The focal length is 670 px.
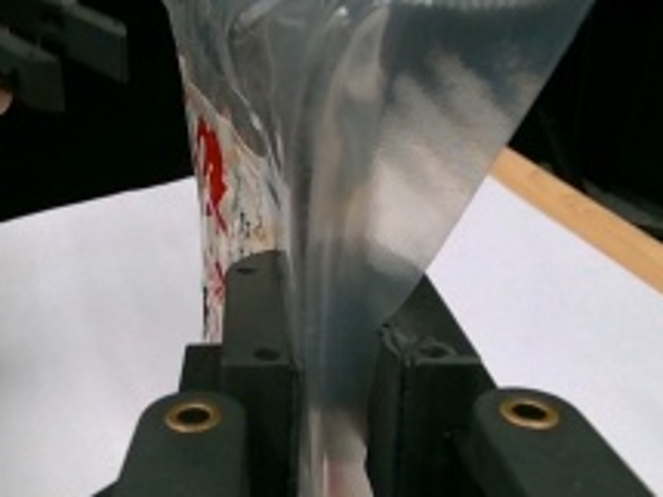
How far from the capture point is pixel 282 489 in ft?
0.259

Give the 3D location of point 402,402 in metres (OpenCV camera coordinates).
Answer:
(0.008, 0.018, 0.078)

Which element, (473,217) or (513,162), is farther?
(513,162)

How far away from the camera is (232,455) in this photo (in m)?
0.063

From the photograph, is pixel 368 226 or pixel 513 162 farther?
pixel 513 162

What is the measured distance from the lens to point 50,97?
0.884ft

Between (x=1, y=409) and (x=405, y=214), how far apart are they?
1.404ft

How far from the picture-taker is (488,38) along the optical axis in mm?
73

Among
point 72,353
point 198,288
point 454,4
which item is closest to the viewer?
point 454,4

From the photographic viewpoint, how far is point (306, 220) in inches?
3.23

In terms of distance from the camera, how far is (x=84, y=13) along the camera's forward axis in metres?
0.304

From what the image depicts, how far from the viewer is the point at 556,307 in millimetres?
509

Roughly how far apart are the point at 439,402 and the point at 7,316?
0.499 meters

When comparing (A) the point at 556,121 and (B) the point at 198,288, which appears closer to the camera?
(B) the point at 198,288

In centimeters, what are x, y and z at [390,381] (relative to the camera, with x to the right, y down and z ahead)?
(0.7, 1.6, 8.1)

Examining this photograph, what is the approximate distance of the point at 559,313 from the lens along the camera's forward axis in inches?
19.87

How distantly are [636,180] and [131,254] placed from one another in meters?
1.535

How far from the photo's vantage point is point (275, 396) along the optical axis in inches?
3.05

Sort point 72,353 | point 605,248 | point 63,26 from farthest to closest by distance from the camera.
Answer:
1. point 605,248
2. point 72,353
3. point 63,26

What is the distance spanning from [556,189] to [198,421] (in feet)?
2.100

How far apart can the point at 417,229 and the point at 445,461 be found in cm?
2.8

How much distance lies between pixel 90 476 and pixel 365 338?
356 millimetres

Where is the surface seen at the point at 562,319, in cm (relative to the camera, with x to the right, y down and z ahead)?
(16.4, 5.1, 49.8)
